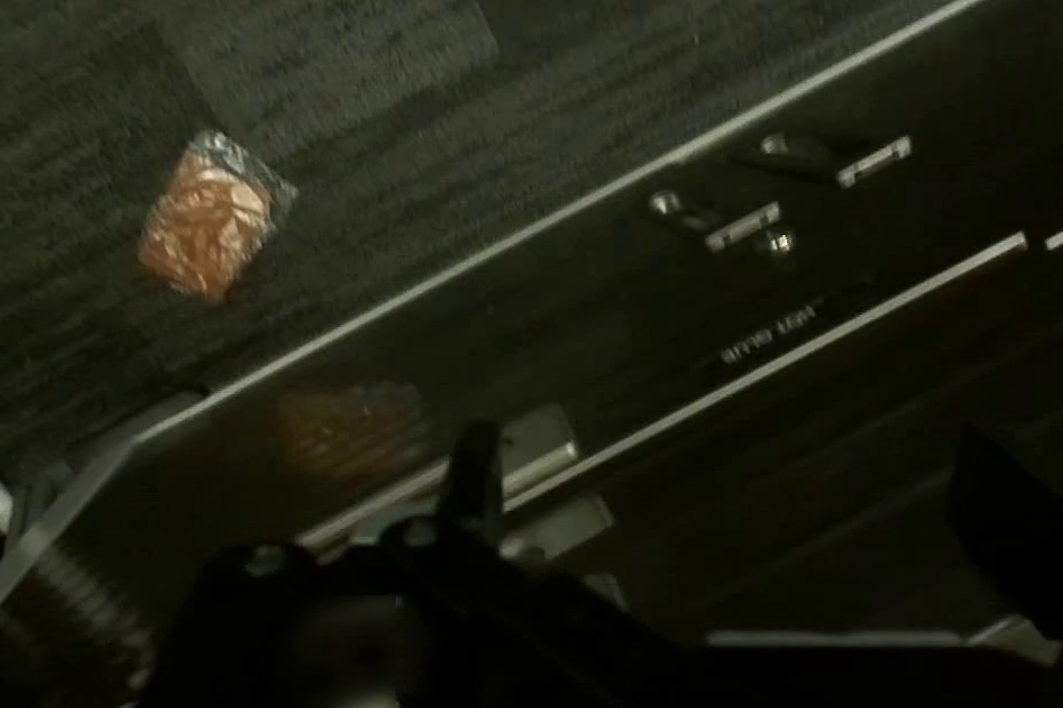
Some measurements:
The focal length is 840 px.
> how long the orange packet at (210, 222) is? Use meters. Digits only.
0.192
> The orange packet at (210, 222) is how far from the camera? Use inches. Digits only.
40.0
